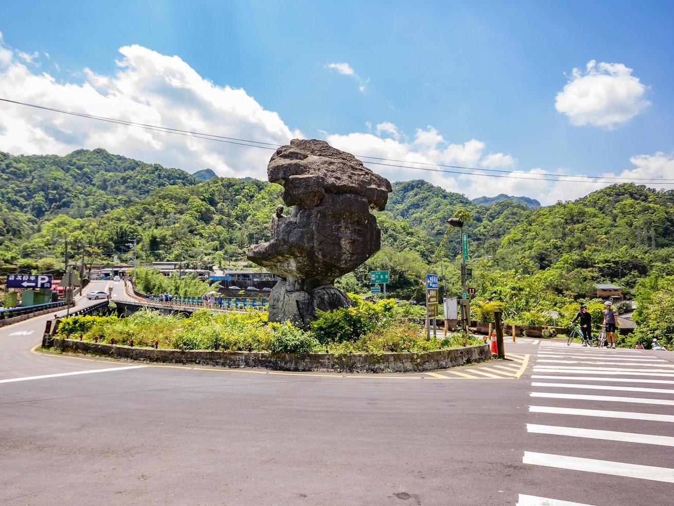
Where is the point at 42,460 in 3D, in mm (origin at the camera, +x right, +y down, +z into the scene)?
(-3622, 2546, 5073)

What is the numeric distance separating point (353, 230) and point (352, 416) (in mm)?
9581

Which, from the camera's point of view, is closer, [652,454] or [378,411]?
[652,454]

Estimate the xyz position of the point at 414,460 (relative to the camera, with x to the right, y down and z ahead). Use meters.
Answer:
(0.93, 2.51, 5.20)

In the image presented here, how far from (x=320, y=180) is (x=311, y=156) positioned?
181cm

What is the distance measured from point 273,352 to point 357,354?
234cm

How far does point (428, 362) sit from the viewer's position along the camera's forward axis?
12198 millimetres

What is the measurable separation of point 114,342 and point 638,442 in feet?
47.5

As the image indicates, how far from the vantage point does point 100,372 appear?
1122 cm

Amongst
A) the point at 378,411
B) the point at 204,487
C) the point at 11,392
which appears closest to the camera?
the point at 204,487

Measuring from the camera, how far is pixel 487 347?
14.1 meters

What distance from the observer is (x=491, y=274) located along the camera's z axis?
4996cm

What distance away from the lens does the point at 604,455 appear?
5.41m

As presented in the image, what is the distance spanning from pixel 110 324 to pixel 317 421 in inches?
516

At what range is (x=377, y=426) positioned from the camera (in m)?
6.50

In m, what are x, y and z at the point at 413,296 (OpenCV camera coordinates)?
(13.08, 7.45, 73.32)

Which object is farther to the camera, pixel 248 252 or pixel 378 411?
pixel 248 252

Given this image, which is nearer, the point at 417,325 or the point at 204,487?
the point at 204,487

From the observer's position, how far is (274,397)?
8.24 m

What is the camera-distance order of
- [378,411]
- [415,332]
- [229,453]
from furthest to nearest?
[415,332], [378,411], [229,453]

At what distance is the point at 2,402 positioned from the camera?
25.7ft

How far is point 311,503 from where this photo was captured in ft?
13.4

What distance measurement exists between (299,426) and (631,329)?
115 ft
